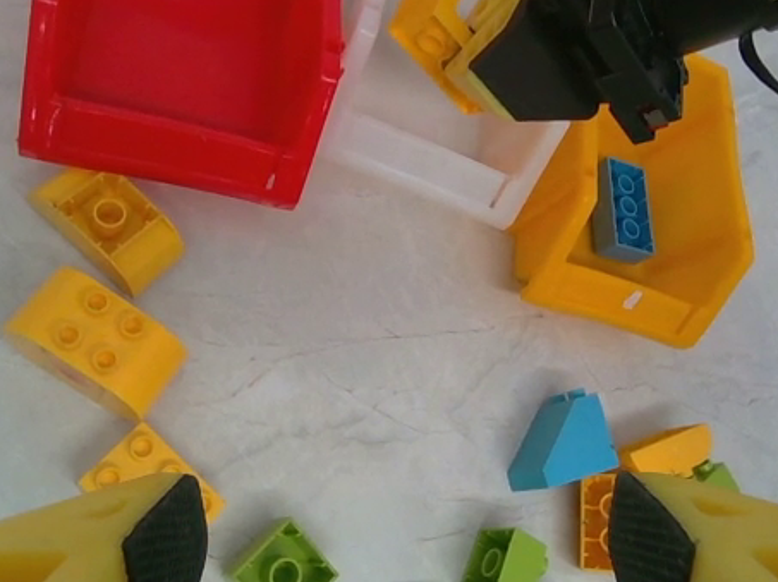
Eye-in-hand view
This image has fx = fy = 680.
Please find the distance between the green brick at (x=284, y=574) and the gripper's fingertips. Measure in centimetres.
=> 20.6cm
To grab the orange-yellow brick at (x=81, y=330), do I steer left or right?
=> Left
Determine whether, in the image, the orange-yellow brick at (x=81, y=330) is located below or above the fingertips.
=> Above
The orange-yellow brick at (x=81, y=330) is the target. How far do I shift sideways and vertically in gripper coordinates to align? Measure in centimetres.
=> 12.0cm left, 6.2cm down
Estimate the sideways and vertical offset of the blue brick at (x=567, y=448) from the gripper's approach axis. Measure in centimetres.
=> 8.2cm right, 16.1cm down
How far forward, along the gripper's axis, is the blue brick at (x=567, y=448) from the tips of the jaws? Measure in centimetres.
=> 19.0cm
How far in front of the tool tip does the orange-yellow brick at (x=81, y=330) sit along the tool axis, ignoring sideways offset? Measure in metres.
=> 0.144m
